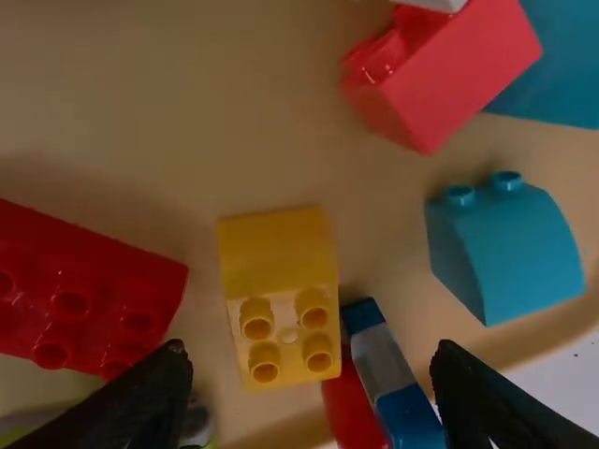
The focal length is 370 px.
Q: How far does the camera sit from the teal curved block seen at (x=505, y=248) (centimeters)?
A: Depth: 10.4 centimeters.
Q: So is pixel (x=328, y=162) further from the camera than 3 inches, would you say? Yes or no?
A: yes
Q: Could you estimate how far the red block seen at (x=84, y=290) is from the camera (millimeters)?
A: Somewhere near 92 millimeters.
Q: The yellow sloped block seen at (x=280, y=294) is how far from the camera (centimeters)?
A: I'd estimate 9.9 centimeters.
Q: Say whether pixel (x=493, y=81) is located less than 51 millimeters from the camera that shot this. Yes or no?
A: no
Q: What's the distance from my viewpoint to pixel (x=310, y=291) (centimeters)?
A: Estimated at 10.0 centimeters.
